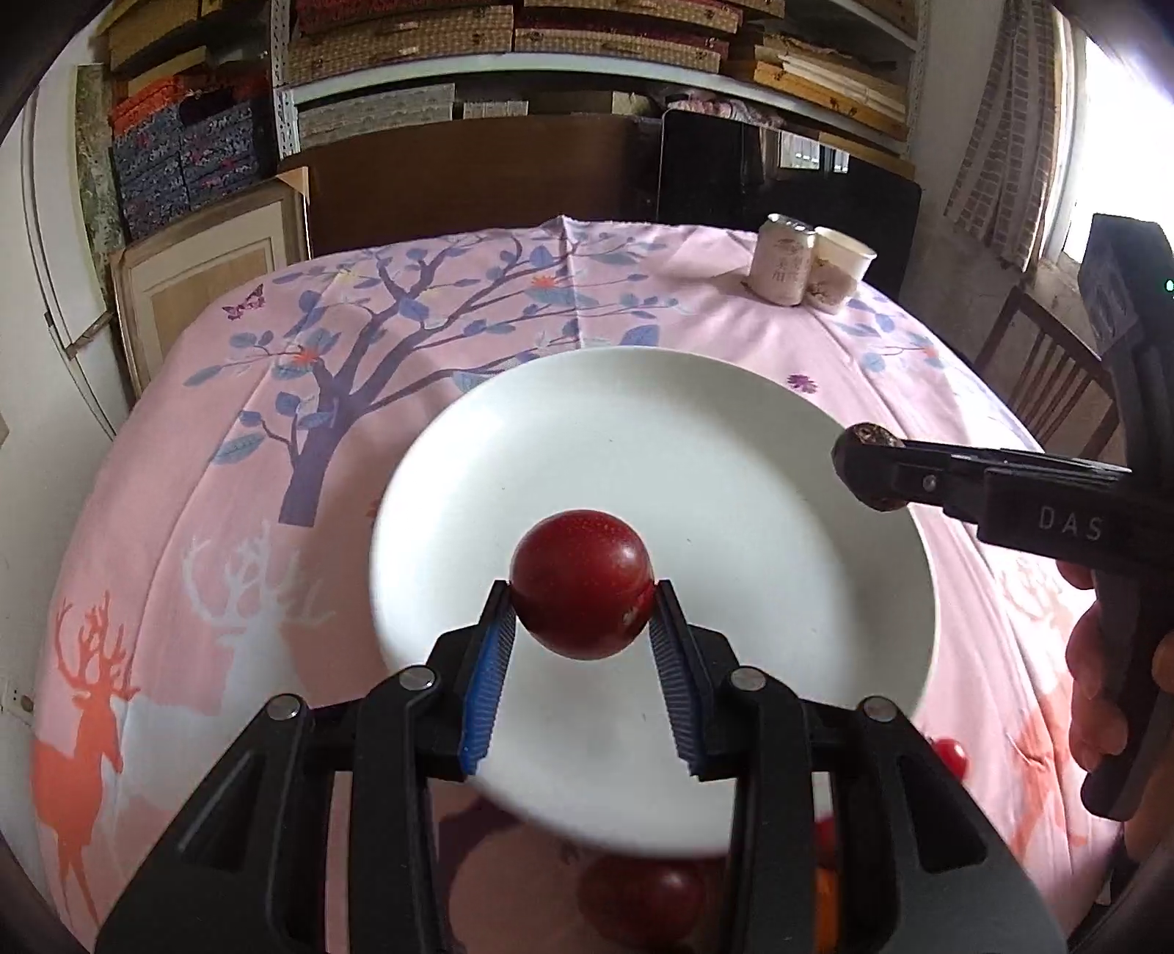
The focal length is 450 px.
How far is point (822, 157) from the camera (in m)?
0.876
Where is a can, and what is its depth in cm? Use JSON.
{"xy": [784, 249], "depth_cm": 37.6}
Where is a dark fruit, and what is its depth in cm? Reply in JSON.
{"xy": [580, 571], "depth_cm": 10.4}
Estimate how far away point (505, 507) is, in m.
0.213
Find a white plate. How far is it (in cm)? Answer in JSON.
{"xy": [698, 452], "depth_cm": 24.7}
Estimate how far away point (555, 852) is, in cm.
12.1
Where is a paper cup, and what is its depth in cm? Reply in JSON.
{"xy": [841, 263], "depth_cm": 37.6}
